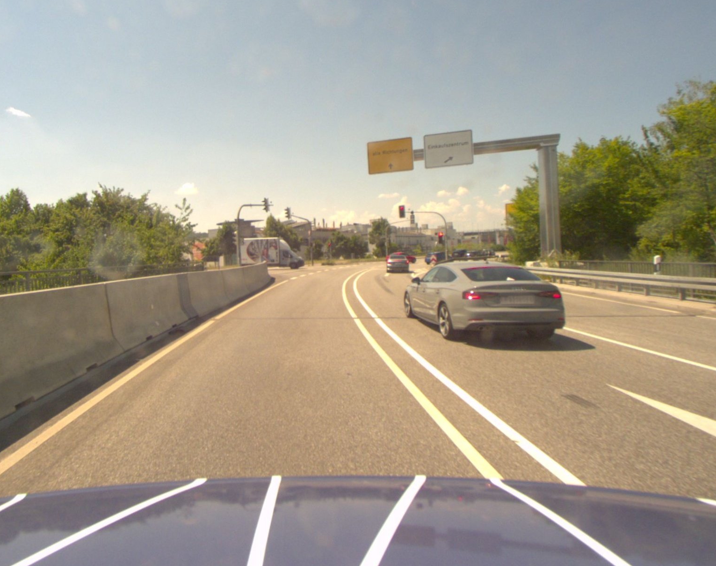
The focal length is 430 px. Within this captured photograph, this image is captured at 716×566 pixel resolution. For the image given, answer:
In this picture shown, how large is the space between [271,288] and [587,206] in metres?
19.2

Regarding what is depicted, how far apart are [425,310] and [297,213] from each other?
3923 centimetres

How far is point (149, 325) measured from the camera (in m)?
7.58

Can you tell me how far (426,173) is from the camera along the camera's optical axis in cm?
2682

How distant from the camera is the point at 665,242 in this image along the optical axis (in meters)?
27.2

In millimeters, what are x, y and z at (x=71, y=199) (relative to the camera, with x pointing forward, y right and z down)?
(24628, -18803, -5472)

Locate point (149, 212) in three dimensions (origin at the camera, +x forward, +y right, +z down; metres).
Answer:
(26.67, -14.28, -4.79)

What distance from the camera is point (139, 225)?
910 inches

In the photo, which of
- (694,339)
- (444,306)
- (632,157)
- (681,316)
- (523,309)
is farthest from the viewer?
(632,157)

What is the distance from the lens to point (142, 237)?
2055cm

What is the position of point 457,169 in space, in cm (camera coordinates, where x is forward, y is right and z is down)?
(2635, 546, -670)

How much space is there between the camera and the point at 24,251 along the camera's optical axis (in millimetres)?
29518

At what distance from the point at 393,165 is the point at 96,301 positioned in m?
22.9

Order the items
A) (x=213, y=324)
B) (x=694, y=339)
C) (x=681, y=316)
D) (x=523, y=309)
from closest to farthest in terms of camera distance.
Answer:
(x=523, y=309)
(x=694, y=339)
(x=213, y=324)
(x=681, y=316)

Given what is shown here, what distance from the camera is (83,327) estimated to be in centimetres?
530

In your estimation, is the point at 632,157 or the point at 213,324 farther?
the point at 632,157

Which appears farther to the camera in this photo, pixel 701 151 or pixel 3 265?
pixel 3 265

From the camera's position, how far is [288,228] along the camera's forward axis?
69.6 metres

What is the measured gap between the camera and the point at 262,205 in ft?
123

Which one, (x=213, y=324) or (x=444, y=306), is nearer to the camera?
(x=444, y=306)

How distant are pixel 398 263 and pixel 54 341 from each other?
29.9 metres

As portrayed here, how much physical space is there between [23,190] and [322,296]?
110ft

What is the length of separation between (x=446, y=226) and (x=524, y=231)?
13.2 m
